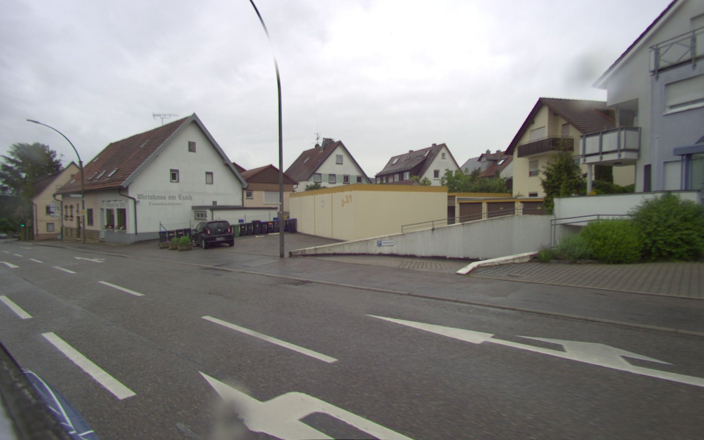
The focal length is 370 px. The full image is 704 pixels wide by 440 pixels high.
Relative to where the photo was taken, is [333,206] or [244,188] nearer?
[333,206]

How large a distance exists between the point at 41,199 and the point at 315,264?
57668mm

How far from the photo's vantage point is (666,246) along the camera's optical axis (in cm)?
1069

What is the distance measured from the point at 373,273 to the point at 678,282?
649cm

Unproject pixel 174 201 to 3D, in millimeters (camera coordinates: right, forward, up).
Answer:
(-14305, 30393, 1417)

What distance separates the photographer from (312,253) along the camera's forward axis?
45.5 feet

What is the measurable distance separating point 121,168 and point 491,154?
49.6 m

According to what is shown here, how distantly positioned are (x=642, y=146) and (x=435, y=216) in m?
9.66

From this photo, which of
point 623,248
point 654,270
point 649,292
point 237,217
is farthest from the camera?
point 237,217

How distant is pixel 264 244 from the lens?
2102 cm

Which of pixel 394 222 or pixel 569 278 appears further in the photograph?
pixel 394 222

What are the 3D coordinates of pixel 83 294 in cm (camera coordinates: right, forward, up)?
(-594, 824, -165)

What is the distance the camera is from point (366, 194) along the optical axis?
18898 millimetres

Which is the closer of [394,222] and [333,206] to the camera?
[394,222]

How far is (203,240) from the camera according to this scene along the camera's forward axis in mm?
19378

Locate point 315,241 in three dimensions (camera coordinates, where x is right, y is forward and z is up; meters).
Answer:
(-1.77, 20.92, -1.27)

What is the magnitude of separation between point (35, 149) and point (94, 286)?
83.8 metres

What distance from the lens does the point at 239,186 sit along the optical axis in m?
35.1

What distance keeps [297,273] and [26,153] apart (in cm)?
8730

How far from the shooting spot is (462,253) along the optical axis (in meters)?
17.1

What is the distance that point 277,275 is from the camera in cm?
1046

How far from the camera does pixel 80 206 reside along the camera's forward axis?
36233 mm

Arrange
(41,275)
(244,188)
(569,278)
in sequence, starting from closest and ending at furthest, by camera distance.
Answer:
(569,278), (41,275), (244,188)
